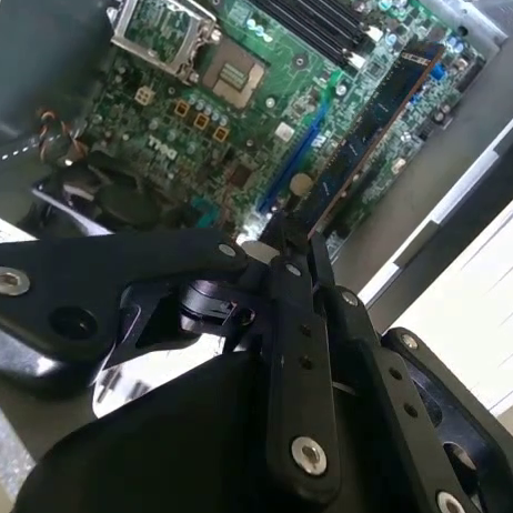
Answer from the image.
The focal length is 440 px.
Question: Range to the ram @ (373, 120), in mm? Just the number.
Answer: 149

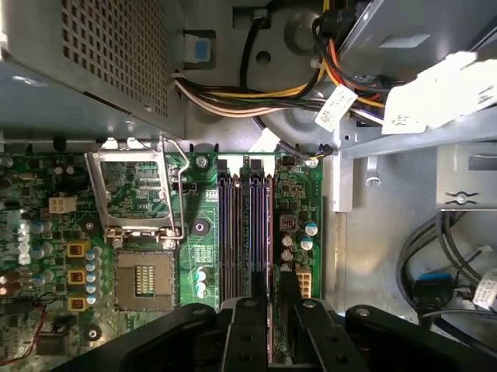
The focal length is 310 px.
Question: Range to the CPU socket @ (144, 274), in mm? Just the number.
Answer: 206

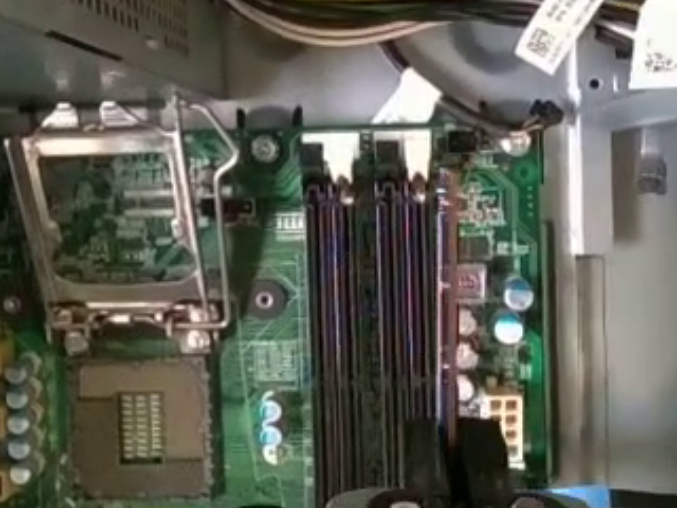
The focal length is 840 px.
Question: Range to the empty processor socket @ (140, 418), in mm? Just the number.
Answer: 244

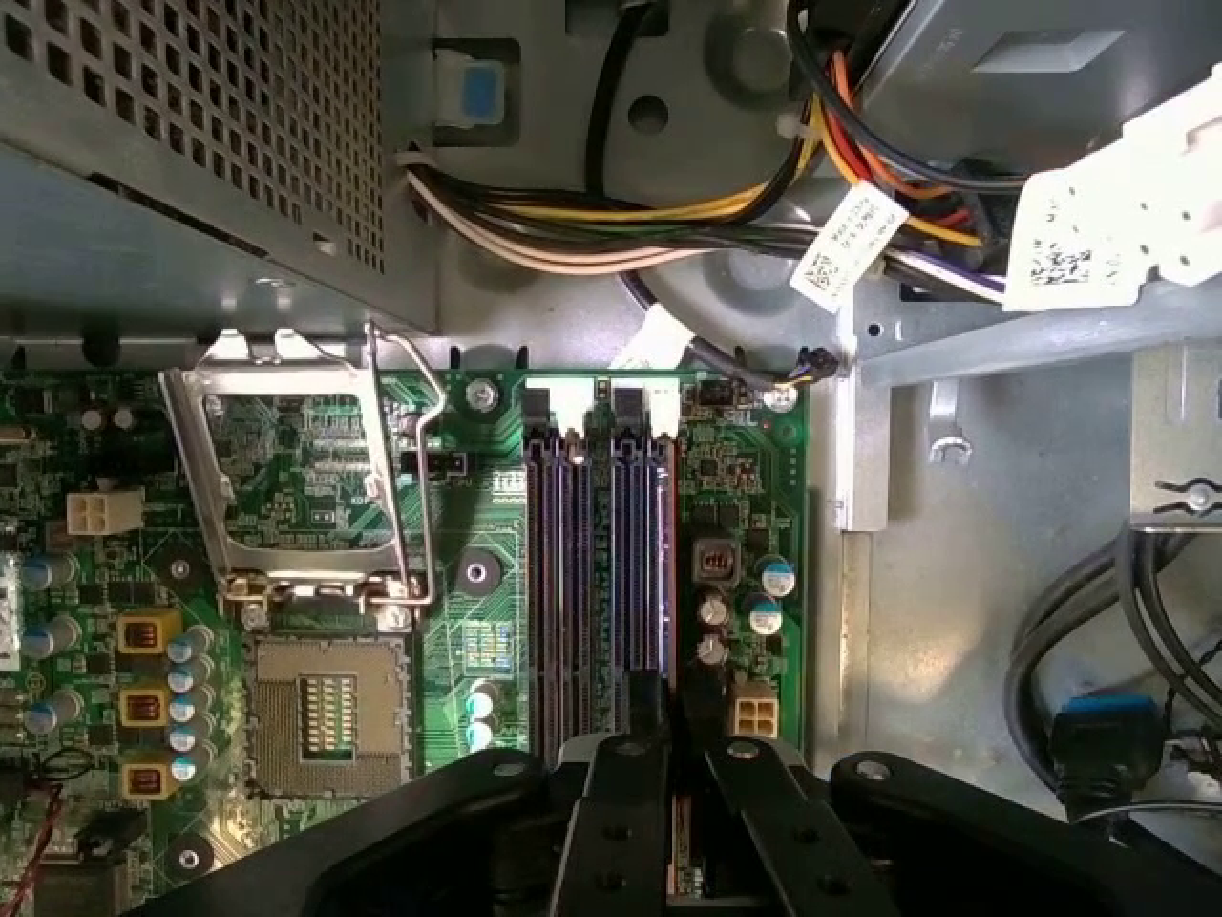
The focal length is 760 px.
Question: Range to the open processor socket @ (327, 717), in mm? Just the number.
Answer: 188

